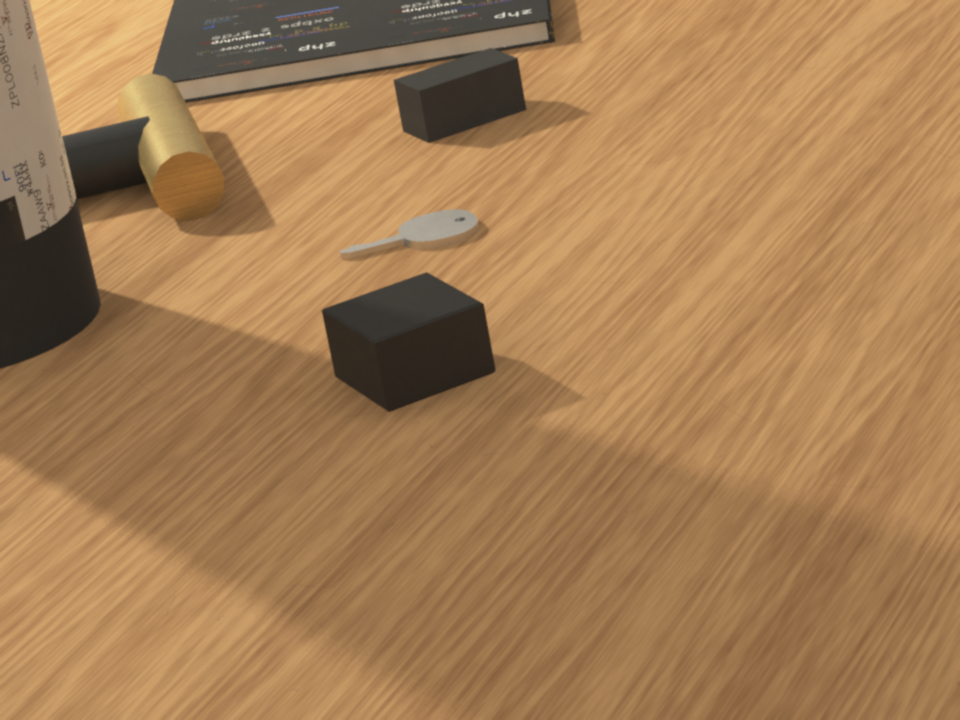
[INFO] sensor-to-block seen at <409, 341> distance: 873 mm
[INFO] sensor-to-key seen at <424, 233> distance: 1005 mm
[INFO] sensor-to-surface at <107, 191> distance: 1109 mm
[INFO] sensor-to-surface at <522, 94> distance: 1117 mm
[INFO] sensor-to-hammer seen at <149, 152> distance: 1079 mm
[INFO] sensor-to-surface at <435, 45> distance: 1197 mm
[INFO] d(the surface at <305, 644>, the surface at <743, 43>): 473 mm
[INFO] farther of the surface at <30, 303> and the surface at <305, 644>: The surface at <30, 303>
